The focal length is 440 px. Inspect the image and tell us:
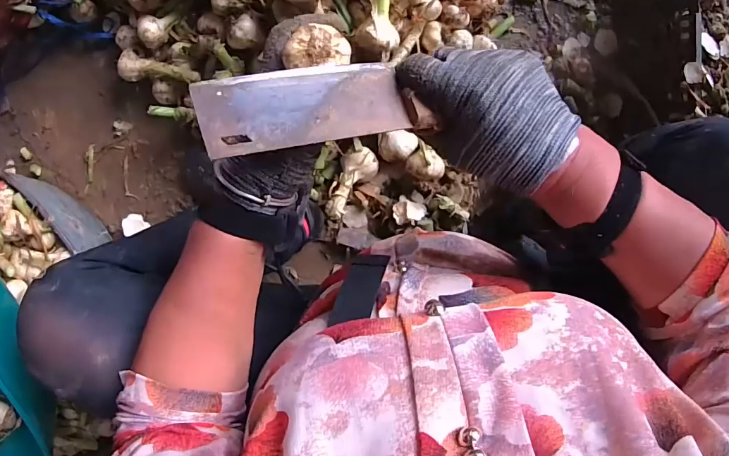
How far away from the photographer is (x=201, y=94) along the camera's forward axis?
0.228 m

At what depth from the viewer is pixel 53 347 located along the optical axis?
0.936 ft

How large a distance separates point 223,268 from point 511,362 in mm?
196

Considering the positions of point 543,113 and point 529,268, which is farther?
point 529,268

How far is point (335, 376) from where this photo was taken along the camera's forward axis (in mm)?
232

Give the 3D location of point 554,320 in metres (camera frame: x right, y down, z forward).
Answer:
(0.114, 0.057, 0.238)

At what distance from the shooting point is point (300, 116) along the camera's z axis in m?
0.245

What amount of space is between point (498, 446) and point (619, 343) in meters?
0.111

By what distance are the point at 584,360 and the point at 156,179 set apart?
2.226 ft

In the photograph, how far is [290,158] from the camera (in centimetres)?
27.2

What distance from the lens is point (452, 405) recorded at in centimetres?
20.4

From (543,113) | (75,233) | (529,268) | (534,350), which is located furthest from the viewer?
(75,233)

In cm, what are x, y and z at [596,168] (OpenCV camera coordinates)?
(15.7, -3.5, 26.0)

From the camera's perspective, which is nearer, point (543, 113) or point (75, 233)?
point (543, 113)

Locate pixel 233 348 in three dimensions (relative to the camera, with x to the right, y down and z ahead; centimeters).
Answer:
(-9.6, 9.3, 31.1)

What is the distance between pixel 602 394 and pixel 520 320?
0.232 feet

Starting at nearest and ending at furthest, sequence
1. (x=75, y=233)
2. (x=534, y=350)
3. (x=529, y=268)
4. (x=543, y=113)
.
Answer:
(x=534, y=350) → (x=543, y=113) → (x=529, y=268) → (x=75, y=233)

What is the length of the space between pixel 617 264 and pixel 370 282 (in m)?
0.190

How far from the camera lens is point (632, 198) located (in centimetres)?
25.8

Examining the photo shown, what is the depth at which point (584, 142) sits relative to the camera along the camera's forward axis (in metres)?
0.266

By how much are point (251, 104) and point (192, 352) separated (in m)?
0.179

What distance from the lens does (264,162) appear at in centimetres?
27.3
